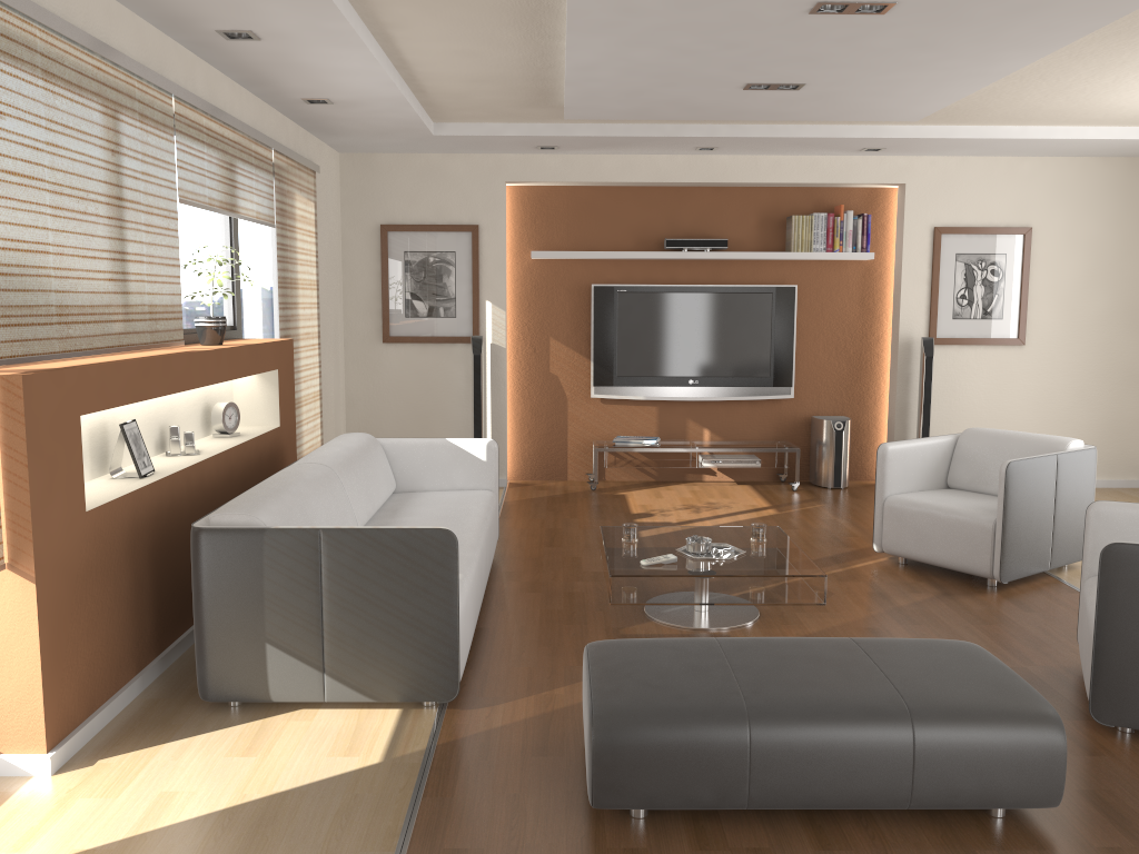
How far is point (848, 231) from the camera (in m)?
7.56
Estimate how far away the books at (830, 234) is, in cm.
758.6
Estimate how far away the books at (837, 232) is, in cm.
757.9
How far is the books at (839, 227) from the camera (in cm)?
758.3
